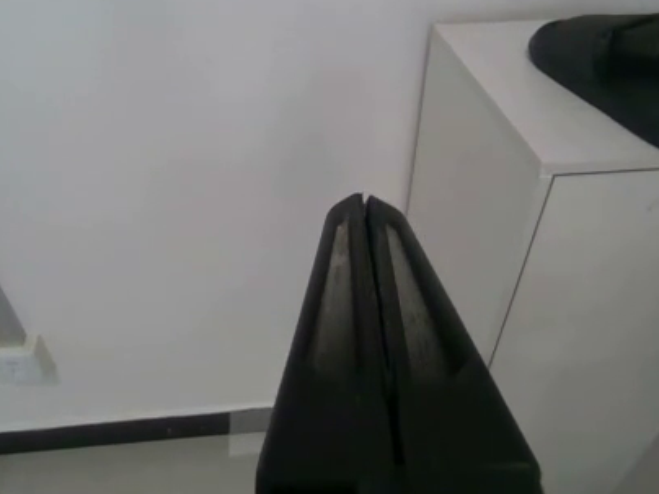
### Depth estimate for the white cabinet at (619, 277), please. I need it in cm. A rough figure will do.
It's 47 centimetres away.

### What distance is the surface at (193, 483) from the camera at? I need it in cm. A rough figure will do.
That's 101 centimetres.

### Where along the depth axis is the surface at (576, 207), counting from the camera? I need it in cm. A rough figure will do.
41 centimetres or so.

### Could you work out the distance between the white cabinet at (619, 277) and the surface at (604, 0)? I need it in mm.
It comes to 378 millimetres.

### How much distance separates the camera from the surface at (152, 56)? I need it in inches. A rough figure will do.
Approximately 23 inches.

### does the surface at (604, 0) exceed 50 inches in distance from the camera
no

